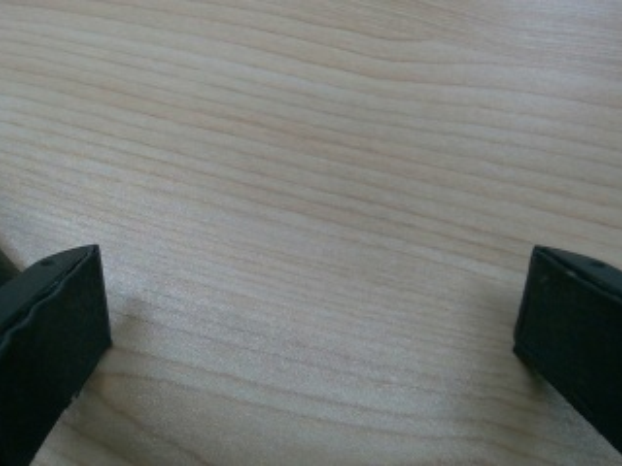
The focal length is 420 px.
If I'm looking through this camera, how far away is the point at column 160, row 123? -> 11.9 cm
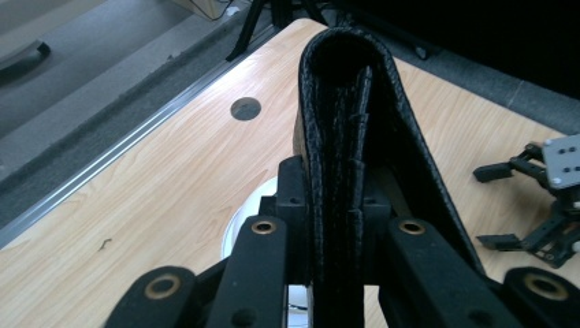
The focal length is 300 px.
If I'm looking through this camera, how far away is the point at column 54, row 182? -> 112.8 cm
